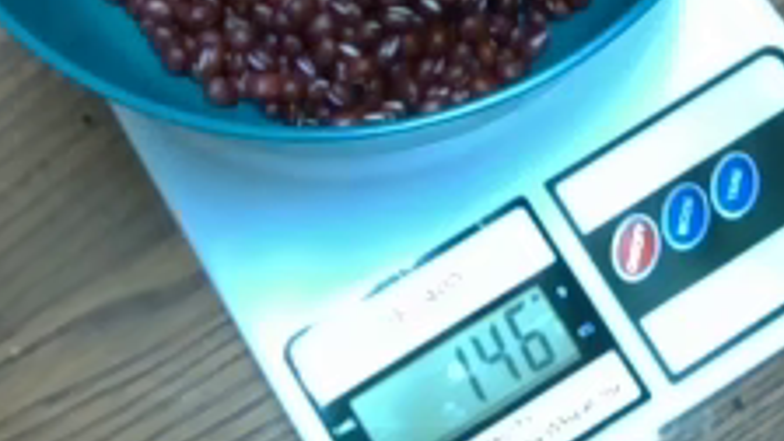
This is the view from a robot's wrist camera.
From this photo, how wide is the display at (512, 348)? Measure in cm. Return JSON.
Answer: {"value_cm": 2.0}
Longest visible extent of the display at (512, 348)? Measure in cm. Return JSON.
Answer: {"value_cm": 5.1}
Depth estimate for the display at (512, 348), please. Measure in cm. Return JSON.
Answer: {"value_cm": 26.6}
